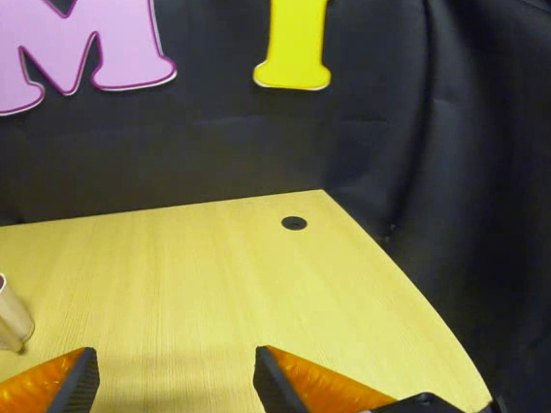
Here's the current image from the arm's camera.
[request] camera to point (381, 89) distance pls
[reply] Roughly 25.4 in from the viewpoint.
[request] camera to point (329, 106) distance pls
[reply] Roughly 24.8 in from the viewpoint.
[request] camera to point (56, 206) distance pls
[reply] Roughly 21.7 in from the viewpoint.
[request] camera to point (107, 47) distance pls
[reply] Roughly 16.2 in from the viewpoint.
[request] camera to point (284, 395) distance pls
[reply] Roughly 3.9 in from the viewpoint.
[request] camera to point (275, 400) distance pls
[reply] Roughly 4.2 in from the viewpoint.
